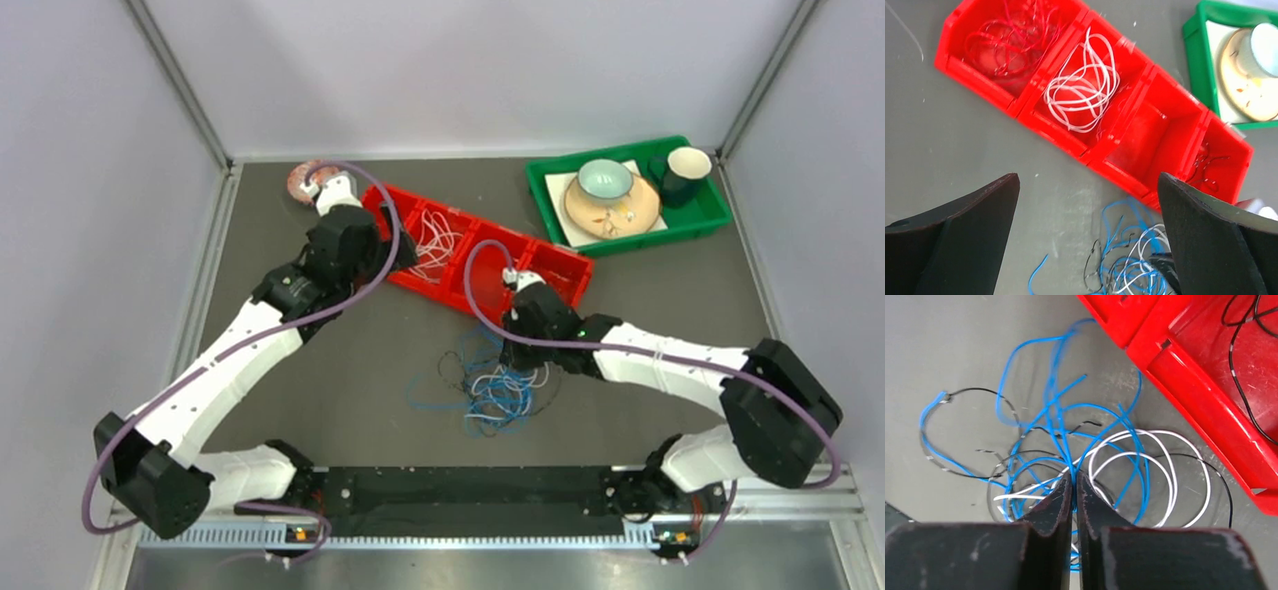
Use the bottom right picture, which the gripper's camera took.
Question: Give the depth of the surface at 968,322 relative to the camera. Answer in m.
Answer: Approx. 0.194 m

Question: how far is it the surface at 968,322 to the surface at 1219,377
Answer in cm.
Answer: Approx. 19.2 cm

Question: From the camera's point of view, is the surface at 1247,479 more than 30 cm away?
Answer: Nope

